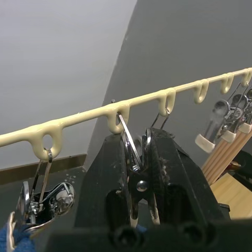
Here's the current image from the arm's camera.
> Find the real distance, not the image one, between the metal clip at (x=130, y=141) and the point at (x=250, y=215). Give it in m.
Approximately 0.566 meters
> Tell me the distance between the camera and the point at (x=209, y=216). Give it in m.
Approximately 0.058 meters
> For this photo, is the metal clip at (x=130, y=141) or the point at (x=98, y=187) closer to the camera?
The point at (x=98, y=187)
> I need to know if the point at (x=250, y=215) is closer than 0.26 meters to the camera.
No
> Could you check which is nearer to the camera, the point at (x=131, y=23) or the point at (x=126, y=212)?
The point at (x=126, y=212)
